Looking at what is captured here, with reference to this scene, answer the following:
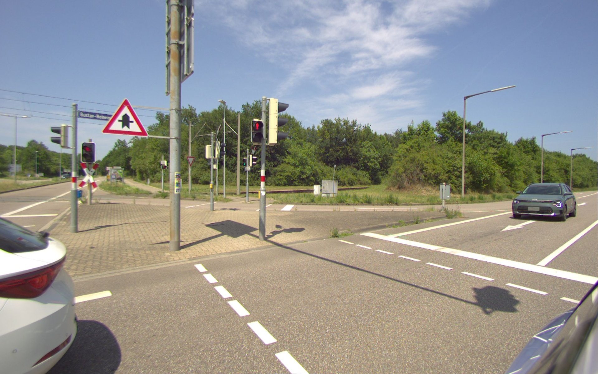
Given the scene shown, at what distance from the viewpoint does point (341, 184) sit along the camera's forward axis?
53.8 metres

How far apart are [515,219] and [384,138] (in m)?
63.9

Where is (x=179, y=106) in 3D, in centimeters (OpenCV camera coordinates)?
(-251, -161, 671)

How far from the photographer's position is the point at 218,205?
18306mm

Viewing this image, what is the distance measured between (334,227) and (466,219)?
23.5 ft

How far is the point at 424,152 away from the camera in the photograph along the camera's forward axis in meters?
35.3

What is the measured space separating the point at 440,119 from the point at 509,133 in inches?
526

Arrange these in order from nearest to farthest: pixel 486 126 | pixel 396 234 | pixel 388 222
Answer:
pixel 396 234 < pixel 388 222 < pixel 486 126

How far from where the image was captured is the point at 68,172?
334 inches

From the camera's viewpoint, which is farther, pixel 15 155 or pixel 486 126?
pixel 486 126

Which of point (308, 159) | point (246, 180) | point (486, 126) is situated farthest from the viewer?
point (308, 159)

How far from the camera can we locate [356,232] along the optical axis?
9.38m

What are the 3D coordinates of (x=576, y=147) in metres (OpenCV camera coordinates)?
(59.17, -7.35, 65.05)

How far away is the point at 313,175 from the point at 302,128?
16.6 m

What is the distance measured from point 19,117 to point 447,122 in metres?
48.9

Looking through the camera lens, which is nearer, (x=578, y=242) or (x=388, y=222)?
(x=578, y=242)

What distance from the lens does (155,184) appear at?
41211 millimetres

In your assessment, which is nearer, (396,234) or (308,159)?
(396,234)

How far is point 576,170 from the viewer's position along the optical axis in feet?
231

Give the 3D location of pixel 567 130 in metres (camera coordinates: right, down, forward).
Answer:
(38.40, -7.22, 43.67)

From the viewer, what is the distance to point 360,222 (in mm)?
10827

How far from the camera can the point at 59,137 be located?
8467 millimetres

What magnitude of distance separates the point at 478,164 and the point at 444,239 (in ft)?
100
